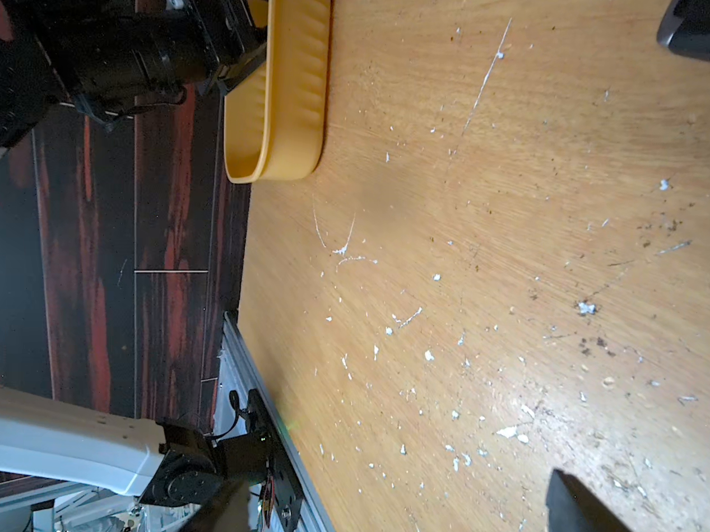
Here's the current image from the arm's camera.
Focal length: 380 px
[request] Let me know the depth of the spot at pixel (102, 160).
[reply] ~59.4 cm
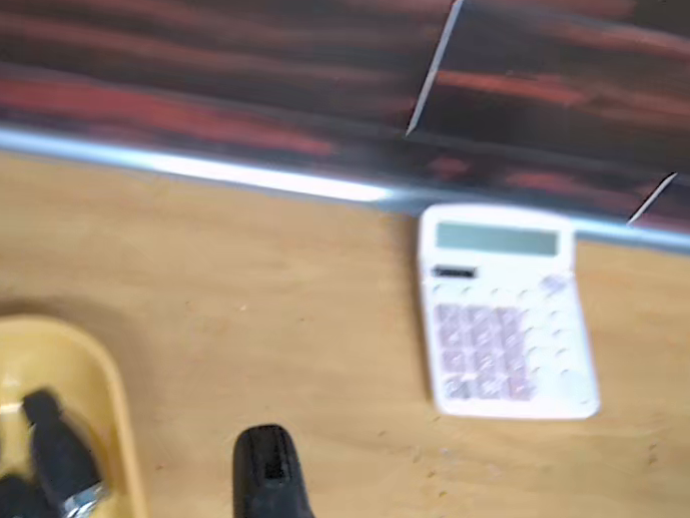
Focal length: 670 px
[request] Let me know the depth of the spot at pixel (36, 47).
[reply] ~47.8 cm
